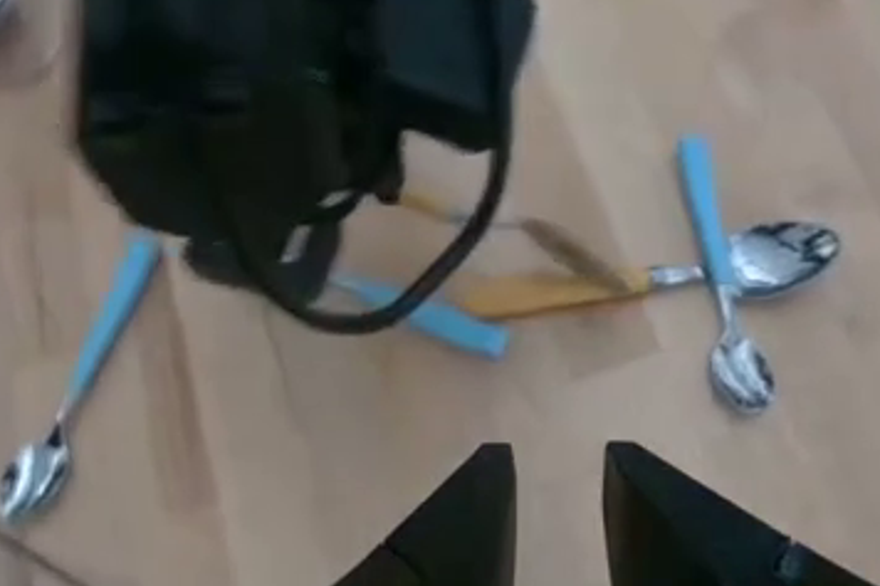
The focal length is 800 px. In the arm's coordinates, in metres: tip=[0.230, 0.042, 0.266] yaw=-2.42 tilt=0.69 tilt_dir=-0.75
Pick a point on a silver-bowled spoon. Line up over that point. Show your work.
Silver-bowled spoon: pixel (740, 369)
Going straight down, the gripper lands at: (547, 572)
Gap right in the picture ≈ 0.097 m
Gap up in the picture ≈ 0.095 m
Picture right, in the arm's axes = (cos(yaw), sin(yaw)) = (cos(-2.42), sin(-2.42)) = (-0.751, -0.661)
Picture up, in the arm's axes = (-sin(yaw), cos(yaw)) = (0.661, -0.751)
Move = gap right × picture right + gap up × picture up = 0.097 × (-0.751, -0.661) + 0.095 × (0.661, -0.751) = (-0.010, -0.135) m
Goal = tip + move = (0.230, 0.042) + (-0.010, -0.135) = (0.220, -0.093) m
Distance to move = √((-0.010)² + (-0.135)²) = 0.135 m
Lined up before the move (within 0.02 m)? 0.135 ≥ 0.02, so no
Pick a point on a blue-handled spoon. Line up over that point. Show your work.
Blue-handled spoon: pixel (38, 471)
Going straight down, the gripper lands at: (547, 572)
Gap right in the picture ≈ -0.248 m
Gap up in the picture ≈ 0.045 m
Picture right, in the arm's axes = (cos(yaw), sin(yaw)) = (cos(-2.42), sin(-2.42)) = (-0.751, -0.661)
Picture up, in the arm's axes = (-sin(yaw), cos(yaw)) = (0.661, -0.751)
Move = gap right × picture right + gap up × picture up = -0.248 × (-0.751, -0.661) + 0.045 × (0.661, -0.751) = (0.216, 0.130) m
Goal = tip + move = (0.230, 0.042) + (0.216, 0.130) = (0.446, 0.172) m
Distance to move = √(0.216² + 0.130²) = 0.252 m
Lined up before the move (within 0.02 m)? 0.252 ≥ 0.02, so no
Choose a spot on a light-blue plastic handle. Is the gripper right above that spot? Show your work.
Light-blue plastic handle: pixel (698, 161)
Going straight down, the gripper lands at: (547, 572)
Gap right in the picture ≈ 0.087 m
Gap up in the picture ≈ 0.215 m
Picture right, in the arm's axes = (cos(yaw), sin(yaw)) = (cos(-2.42), sin(-2.42)) = (-0.751, -0.661)
Picture up, in the arm's axes = (-sin(yaw), cos(yaw)) = (0.661, -0.751)
Move = gap right × picture right + gap up × picture up = 0.087 × (-0.751, -0.661) + 0.215 × (0.661, -0.751) = (0.077, -0.219) m
Goal = tip + move = (0.230, 0.042) + (0.077, -0.219) = (0.307, -0.177) m
Distance to move = √(0.077² + (-0.219)²) = 0.232 m
Lined up (within 0.02 m)? 0.232 ≥ 0.02, so no
